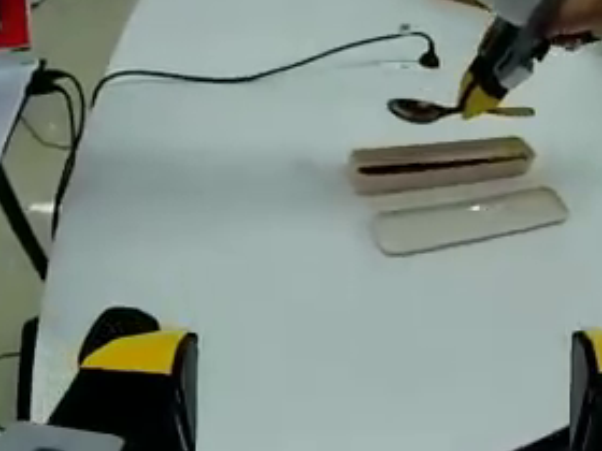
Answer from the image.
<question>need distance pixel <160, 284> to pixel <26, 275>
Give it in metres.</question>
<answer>1.27 meters</answer>
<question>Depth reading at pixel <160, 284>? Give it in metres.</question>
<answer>0.41 meters</answer>
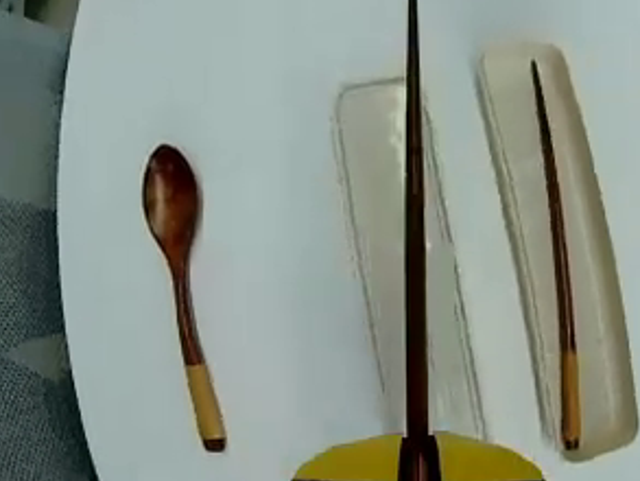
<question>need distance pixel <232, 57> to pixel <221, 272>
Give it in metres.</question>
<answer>0.14 meters</answer>
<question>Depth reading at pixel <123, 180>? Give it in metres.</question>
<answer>0.30 meters</answer>
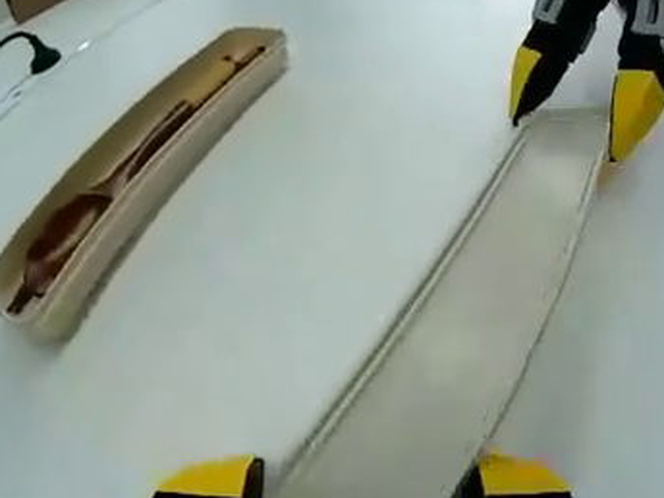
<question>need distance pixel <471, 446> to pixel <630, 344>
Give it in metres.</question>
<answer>0.09 meters</answer>
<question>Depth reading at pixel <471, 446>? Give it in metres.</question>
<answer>0.11 meters</answer>
